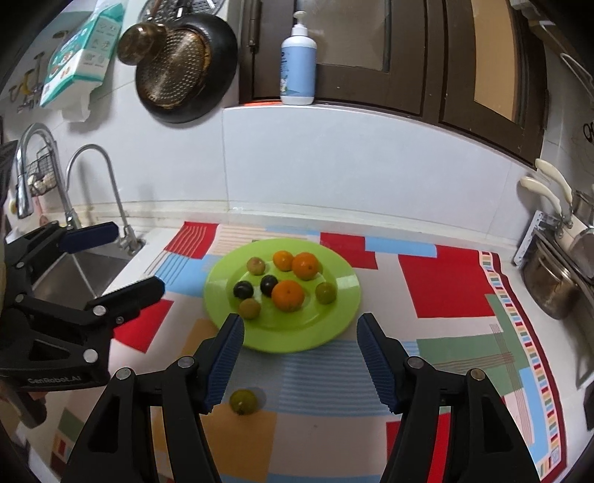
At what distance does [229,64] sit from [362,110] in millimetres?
237

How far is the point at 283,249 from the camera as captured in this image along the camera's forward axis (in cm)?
38.0

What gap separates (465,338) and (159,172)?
635 mm

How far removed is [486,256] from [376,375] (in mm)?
499

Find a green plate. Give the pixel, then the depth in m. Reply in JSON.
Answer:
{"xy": [345, 294], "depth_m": 0.304}

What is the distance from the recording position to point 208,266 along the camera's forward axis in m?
0.362

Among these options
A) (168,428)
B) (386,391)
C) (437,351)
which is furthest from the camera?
(437,351)

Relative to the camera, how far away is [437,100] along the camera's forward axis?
0.312 m

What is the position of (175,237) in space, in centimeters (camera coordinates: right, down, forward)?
(-24.9, -3.5, 40.5)

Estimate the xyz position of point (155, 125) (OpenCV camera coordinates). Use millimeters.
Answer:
(-290, -260, 335)

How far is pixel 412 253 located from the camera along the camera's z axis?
1.326 ft

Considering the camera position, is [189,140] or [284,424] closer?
[284,424]

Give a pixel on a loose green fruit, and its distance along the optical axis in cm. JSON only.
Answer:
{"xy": [243, 401], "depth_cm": 17.6}

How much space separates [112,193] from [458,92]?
2.775ft

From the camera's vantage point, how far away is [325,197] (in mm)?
407

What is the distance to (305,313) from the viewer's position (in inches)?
11.39

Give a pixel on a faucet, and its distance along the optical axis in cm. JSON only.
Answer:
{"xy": [114, 182], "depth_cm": 31.6}

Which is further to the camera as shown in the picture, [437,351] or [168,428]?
[437,351]

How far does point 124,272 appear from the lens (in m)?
0.335

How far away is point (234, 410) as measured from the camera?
17.1 cm
